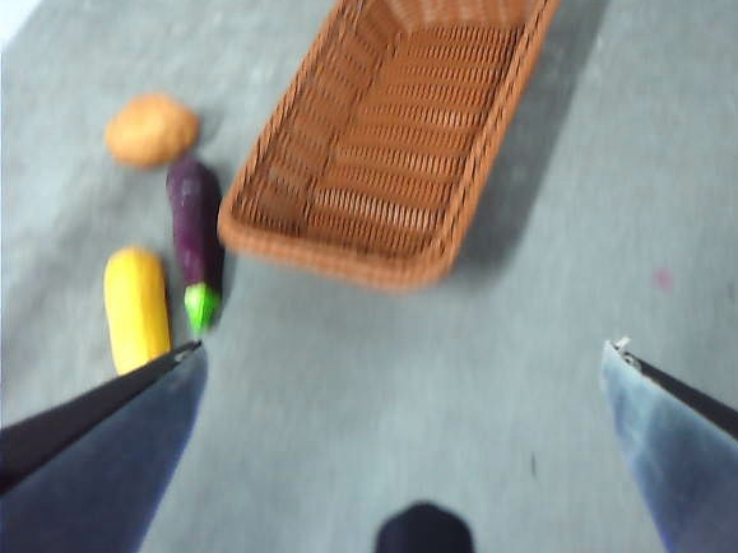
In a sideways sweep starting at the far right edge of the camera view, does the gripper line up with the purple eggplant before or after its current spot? after
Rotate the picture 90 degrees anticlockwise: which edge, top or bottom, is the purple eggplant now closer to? bottom
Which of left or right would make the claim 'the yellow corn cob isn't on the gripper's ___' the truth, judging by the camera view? right
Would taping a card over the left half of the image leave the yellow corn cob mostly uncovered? no
